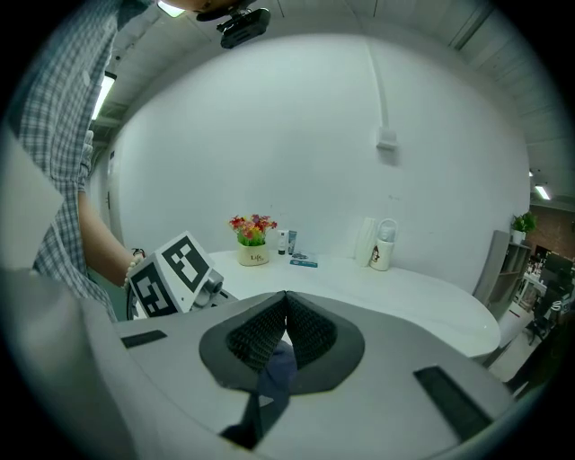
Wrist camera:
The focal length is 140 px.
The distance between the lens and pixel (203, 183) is 739 mm.
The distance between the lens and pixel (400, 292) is 358 mm.
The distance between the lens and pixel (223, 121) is 633 mm.
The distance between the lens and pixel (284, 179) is 628 mm.
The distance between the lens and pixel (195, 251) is 149 mm.
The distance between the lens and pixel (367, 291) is 380 mm.
